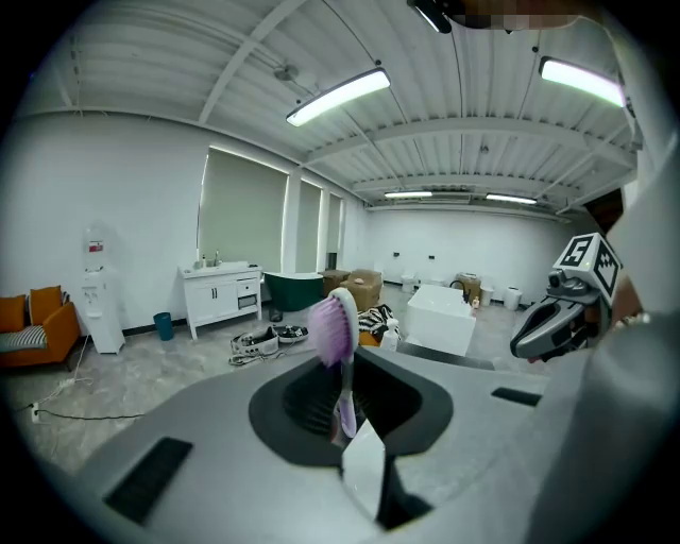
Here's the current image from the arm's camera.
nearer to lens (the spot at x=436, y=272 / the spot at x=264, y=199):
the spot at x=264, y=199
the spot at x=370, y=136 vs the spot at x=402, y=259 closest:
the spot at x=370, y=136
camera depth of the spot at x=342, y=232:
14.4 ft
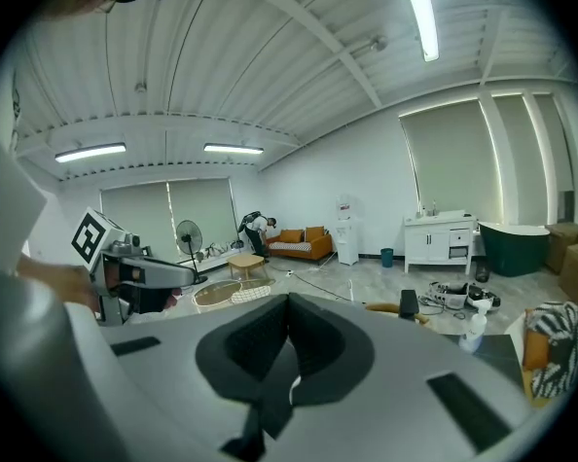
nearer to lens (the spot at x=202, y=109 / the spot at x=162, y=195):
the spot at x=202, y=109
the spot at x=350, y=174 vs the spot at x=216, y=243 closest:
the spot at x=350, y=174
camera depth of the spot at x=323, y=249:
10.0 ft
